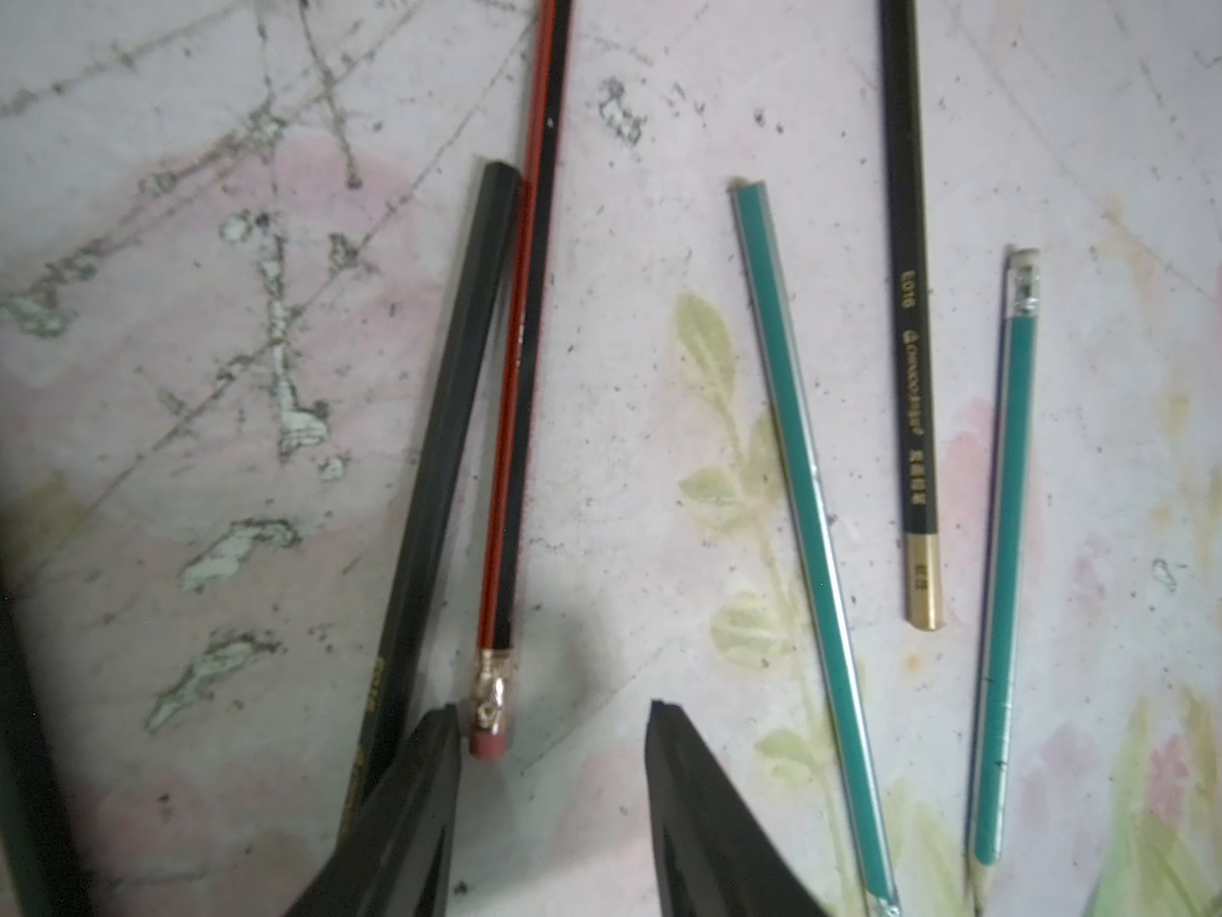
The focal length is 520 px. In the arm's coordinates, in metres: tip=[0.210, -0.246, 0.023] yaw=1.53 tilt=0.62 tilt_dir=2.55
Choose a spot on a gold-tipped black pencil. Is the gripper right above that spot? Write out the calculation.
Gold-tipped black pencil: at (910, 357)
Going straight down, the gripper lands at: (534, 712)
Error right in the image ≈ 0.103 m
Error up in the image ≈ 0.074 m
Image right, in the arm's axes = (cos(yaw), sin(yaw)) = (cos(1.53), sin(1.53)) = (0.041, 0.999)
Image up, in the arm's axes = (-sin(yaw), cos(yaw)) = (-0.999, 0.041)
Move = error right × image right + error up × image up = 0.103 × (0.041, 0.999) + 0.074 × (-0.999, 0.041) = (-0.070, 0.106) m
Target = tip + move = (0.210, -0.246) + (-0.070, 0.106) = (0.140, -0.140) m
Distance to move = √((-0.070)² + 0.106²) = 0.127 m
Lined up (within 0.02 m)? 0.127 ≥ 0.02, so no
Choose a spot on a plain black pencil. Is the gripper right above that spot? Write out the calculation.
Plain black pencil: at (441, 444)
Going straight down, the gripper lands at: (534, 712)
Error right in the image ≈ -0.020 m
Error up in the image ≈ 0.050 m
Image right, in the arm's axes = (cos(yaw), sin(yaw)) = (cos(1.53), sin(1.53)) = (0.041, 0.999)
Image up, in the arm's axes = (-sin(yaw), cos(yaw)) = (-0.999, 0.041)
Move = error right × image right + error up × image up = -0.020 × (0.041, 0.999) + 0.050 × (-0.999, 0.041) = (-0.051, -0.018) m
Target = tip + move = (0.210, -0.246) + (-0.051, -0.018) = (0.159, -0.264) m
Distance to move = √((-0.051)² + (-0.018)²) = 0.054 m
Lined up (within 0.02 m)? 0.054 ≥ 0.02, so no
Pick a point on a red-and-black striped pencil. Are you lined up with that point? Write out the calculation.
Red-and-black striped pencil: at (522, 396)
Going straight down, the gripper lands at: (534, 712)
Error right in the image ≈ -0.004 m
Error up in the image ≈ 0.060 m
Image right, in the arm's axes = (cos(yaw), sin(yaw)) = (cos(1.53), sin(1.53)) = (0.041, 0.999)
Image up, in the arm's axes = (-sin(yaw), cos(yaw)) = (-0.999, 0.041)
Move = error right × image right + error up × image up = -0.004 × (0.041, 0.999) + 0.060 × (-0.999, 0.041) = (-0.060, -0.002) m
Target = tip + move = (0.210, -0.246) + (-0.060, -0.002) = (0.150, -0.248) m
Distance to move = √((-0.060)² + (-0.002)²) = 0.060 m
Lined up (within 0.02 m)? 0.060 ≥ 0.02, so no
